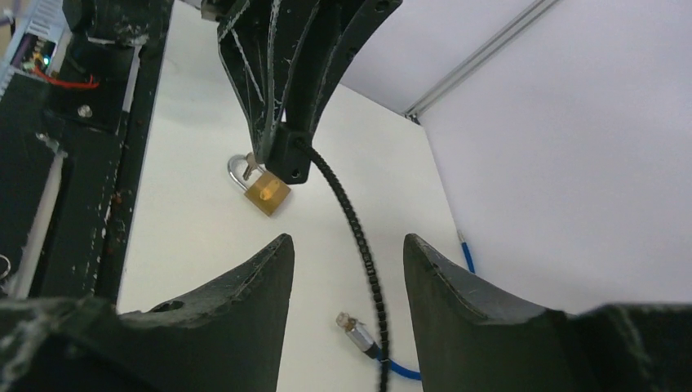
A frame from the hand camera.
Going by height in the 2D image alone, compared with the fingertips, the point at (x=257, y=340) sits lower.
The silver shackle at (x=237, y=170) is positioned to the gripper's left.
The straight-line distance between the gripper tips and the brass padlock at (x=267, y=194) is 40 cm.
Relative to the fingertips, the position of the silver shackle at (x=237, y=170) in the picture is higher.
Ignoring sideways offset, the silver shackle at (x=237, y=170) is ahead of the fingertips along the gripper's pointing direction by 29 cm.
